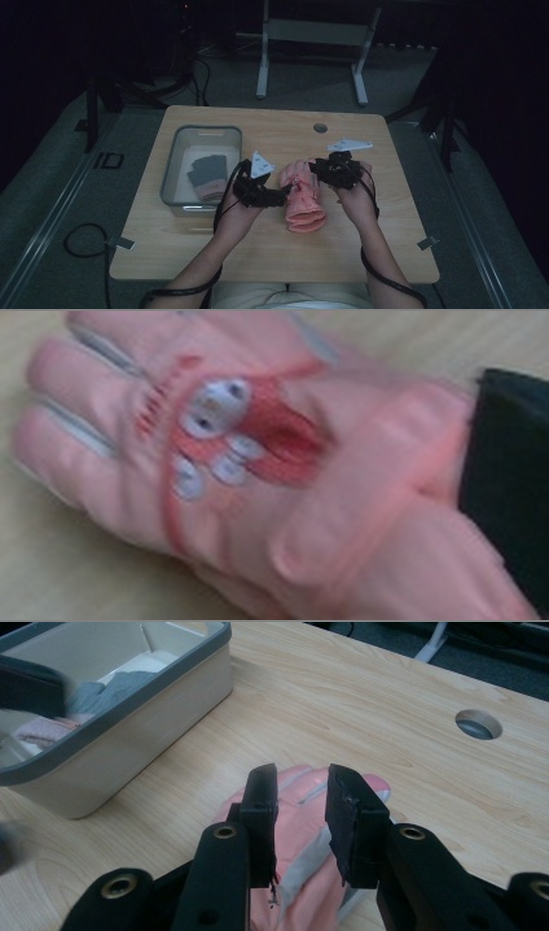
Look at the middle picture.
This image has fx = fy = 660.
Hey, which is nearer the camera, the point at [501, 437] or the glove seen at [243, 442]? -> The point at [501, 437].
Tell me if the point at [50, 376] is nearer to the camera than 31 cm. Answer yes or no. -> Yes.
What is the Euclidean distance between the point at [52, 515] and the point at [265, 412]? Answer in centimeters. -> 10.8 cm.
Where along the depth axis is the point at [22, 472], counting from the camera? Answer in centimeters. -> 26.5 cm.
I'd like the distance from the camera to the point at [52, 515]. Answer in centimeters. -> 25.7 cm.
